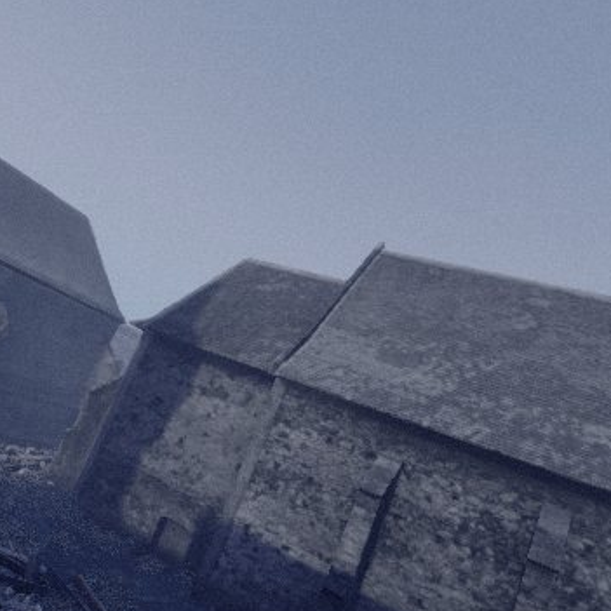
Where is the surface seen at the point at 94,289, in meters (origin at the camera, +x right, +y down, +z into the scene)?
(-11.31, -0.83, 30.24)

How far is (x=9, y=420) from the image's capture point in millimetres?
26869

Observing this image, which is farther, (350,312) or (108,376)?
(108,376)

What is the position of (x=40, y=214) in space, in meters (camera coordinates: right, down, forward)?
(-13.29, -4.55, 28.26)

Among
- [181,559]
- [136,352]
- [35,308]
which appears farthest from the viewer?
[35,308]

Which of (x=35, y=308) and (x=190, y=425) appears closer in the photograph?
(x=190, y=425)

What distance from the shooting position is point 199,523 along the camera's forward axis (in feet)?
59.4

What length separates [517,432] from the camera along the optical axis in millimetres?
14762

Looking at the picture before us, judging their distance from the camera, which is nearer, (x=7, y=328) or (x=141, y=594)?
(x=141, y=594)

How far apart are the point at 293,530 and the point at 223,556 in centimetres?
233

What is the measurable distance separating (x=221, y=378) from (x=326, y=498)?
228 inches

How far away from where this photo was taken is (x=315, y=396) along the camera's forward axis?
17.3m

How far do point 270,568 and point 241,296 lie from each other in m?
10.3

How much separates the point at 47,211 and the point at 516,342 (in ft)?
77.6

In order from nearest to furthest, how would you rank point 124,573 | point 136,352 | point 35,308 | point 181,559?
point 124,573 → point 181,559 → point 136,352 → point 35,308

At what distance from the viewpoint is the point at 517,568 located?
13635 millimetres

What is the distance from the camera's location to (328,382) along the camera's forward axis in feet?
56.1

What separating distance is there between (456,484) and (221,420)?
8059 millimetres

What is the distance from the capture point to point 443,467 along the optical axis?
15117 millimetres

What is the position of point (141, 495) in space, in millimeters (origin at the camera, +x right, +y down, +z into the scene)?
(-5542, 6457, 19171)

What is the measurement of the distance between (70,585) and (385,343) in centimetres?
1099

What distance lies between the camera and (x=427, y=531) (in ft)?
48.3

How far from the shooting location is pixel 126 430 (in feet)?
66.6
